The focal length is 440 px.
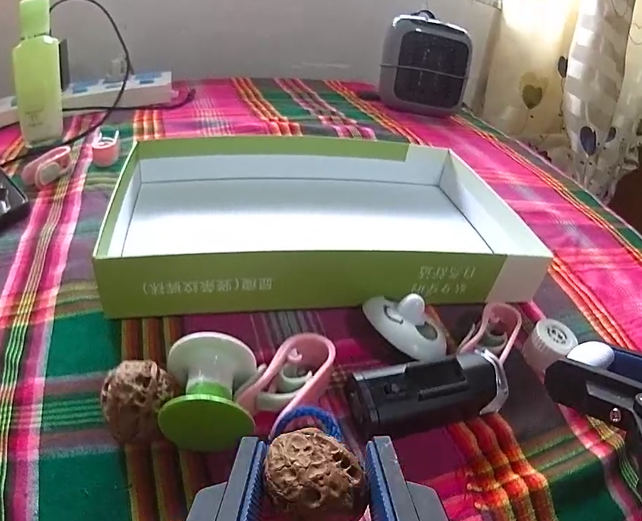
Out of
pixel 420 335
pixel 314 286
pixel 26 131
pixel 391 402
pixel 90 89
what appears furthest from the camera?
pixel 90 89

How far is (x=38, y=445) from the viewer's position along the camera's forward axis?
134 mm

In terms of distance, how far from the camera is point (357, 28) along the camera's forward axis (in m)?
0.693

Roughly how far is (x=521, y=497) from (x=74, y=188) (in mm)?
341

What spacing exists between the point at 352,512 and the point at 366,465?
1.4cm

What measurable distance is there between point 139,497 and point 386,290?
148 mm

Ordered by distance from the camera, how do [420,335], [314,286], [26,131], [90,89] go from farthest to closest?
[90,89]
[26,131]
[314,286]
[420,335]

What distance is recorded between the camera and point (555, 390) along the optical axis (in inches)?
6.10

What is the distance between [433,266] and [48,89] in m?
0.383

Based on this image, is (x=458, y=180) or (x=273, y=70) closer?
(x=458, y=180)

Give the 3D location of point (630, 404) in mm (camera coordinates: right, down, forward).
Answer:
(110, 45, 120)

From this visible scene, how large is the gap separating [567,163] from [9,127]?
2.968ft

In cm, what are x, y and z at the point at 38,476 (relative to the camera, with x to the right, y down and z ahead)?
(-10.7, 7.6, 12.4)

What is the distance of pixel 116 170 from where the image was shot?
1.058ft

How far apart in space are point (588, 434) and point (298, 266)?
6.43 inches

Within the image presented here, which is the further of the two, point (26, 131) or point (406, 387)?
point (26, 131)

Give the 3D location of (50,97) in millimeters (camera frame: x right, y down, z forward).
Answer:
(-257, -172, 347)

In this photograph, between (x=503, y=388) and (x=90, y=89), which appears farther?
(x=90, y=89)

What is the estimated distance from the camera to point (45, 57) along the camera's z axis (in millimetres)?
326

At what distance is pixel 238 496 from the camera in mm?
80

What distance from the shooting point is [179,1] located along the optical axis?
22.63 inches

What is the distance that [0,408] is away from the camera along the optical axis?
0.143m

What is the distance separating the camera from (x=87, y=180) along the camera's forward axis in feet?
0.984
